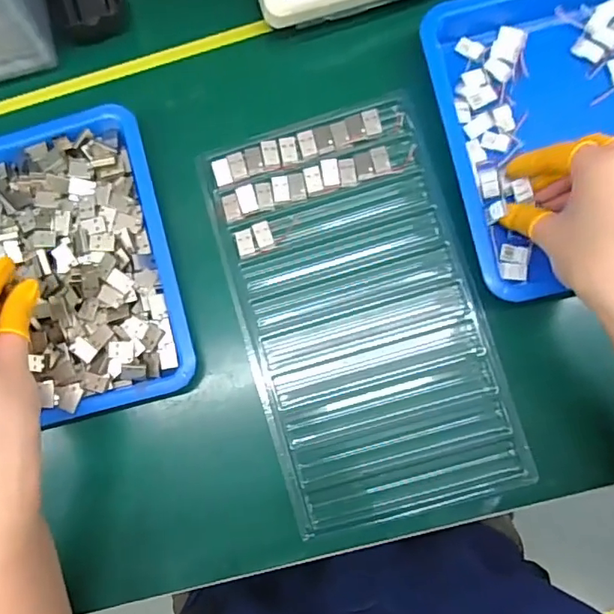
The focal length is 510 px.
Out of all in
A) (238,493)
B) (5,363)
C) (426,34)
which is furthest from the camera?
(426,34)

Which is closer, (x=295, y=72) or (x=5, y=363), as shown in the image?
(x=5, y=363)

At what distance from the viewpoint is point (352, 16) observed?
0.413 m

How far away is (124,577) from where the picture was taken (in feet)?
1.117

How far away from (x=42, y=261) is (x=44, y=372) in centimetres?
8.2

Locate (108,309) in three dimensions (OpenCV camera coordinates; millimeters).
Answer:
(-145, 2, 360)

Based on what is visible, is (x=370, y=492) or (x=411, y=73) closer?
(x=370, y=492)

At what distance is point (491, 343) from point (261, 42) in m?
0.293

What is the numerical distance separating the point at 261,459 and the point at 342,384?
0.080 m

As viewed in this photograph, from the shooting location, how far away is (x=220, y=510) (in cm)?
35.5

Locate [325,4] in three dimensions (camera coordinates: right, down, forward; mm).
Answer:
(10, -211, 395)

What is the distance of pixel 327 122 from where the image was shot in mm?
403

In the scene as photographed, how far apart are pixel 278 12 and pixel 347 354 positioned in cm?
24.9

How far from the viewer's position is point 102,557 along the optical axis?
350mm

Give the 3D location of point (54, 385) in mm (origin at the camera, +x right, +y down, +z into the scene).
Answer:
(-178, 55, 338)

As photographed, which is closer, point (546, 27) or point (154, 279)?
point (154, 279)

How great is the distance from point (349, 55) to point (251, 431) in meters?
0.297

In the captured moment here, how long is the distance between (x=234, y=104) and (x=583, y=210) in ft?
0.840

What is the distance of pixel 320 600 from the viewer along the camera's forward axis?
0.930 feet

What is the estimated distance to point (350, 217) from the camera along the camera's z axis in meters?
0.395

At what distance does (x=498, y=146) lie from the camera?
1.334 ft

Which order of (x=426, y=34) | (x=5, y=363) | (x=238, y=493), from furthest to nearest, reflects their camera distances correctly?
(x=426, y=34), (x=238, y=493), (x=5, y=363)

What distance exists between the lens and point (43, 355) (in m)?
0.338
